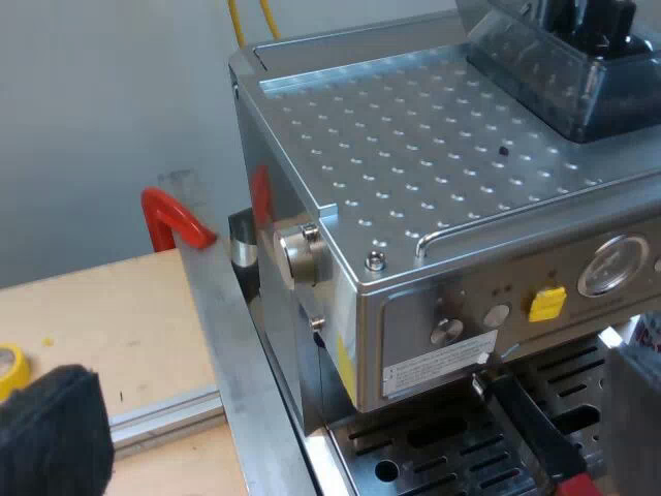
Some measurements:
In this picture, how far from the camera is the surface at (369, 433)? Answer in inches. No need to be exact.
21 inches
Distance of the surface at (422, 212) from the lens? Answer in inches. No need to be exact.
12 inches
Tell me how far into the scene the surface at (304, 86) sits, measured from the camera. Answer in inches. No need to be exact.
16 inches
